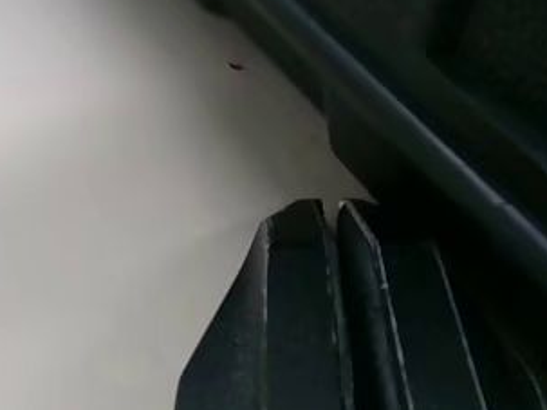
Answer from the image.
> Which one is closer up, the spot at pixel <201, 206> or the spot at pixel <244, 273>? Reply in plain English.
Comparing the spot at pixel <201, 206> and the spot at pixel <244, 273>, the smaller distance from the camera belongs to the spot at pixel <244, 273>.
> Estimate depth: the spot at pixel <280, 318>. Reply in plain English.
The spot at pixel <280, 318> appears at a camera distance of 6.4 cm.
> the depth at the spot at pixel <87, 378>? Reply in plain English.
Measured from the camera, the spot at pixel <87, 378> is 8.7 cm away.
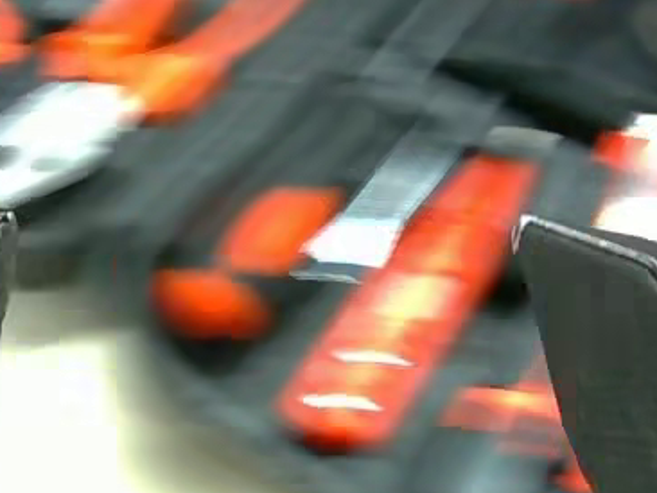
> Which one is closer up, the spot at pixel <341, 151> or the spot at pixel <381, 352>? Reply in plain English.
Comparing the spot at pixel <341, 151> and the spot at pixel <381, 352>, the smaller distance from the camera belongs to the spot at pixel <381, 352>.
> Estimate depth: the spot at pixel <442, 90>. Reply in plain English.
The spot at pixel <442, 90> appears at a camera distance of 23.9 cm.
> the depth at the spot at pixel <634, 346>? Reply in plain English.
Measured from the camera, the spot at pixel <634, 346> is 7.7 cm away.
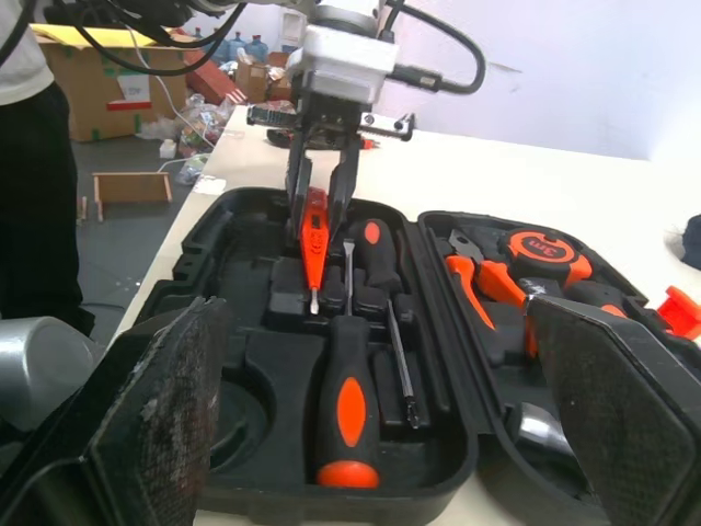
> Which one is closer up, the spot at pixel <472, 366> or the spot at pixel <47, 389>? Reply in plain English.
Comparing the spot at pixel <472, 366> and the spot at pixel <47, 389>, the smaller distance from the camera belongs to the spot at pixel <472, 366>.
> Estimate depth: the spot at pixel <595, 369>. Reply in plain English.
The spot at pixel <595, 369> appears at a camera distance of 7.4 cm.
> the depth at the spot at pixel <41, 335>? Reply in plain English.
Measured from the camera, the spot at pixel <41, 335> is 33.8 cm away.
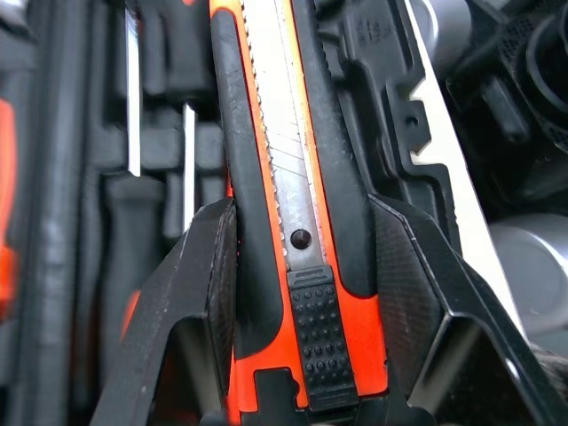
> Which one is closer up, the spot at pixel <168, 199> or the spot at pixel <464, 276>? Reply in plain English.
Comparing the spot at pixel <168, 199> and the spot at pixel <464, 276>, the smaller distance from the camera belongs to the spot at pixel <464, 276>.
> Estimate depth: the spot at pixel <182, 207>. Reply in plain English.
The spot at pixel <182, 207> appears at a camera distance of 11.7 cm.
> the depth at the spot at pixel <322, 72>? Reply in plain English.
Measured from the camera, the spot at pixel <322, 72> is 10.4 cm away.
